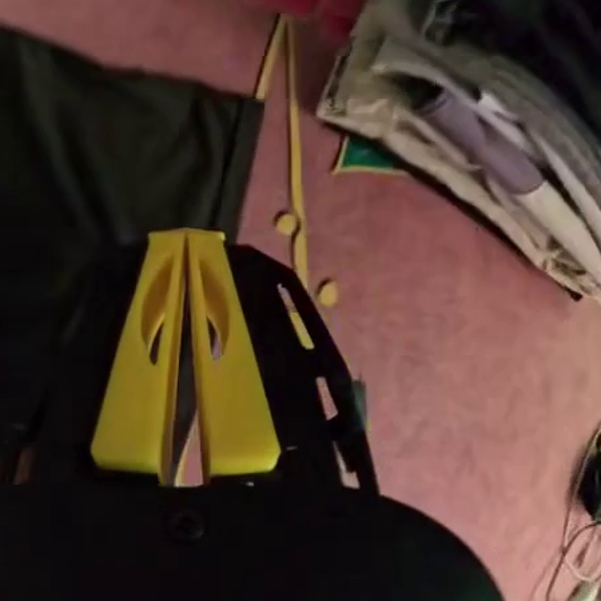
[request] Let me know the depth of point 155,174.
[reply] Approx. 26.4 cm
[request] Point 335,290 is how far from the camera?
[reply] Approx. 31.9 cm
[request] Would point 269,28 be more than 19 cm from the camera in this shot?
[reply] Yep
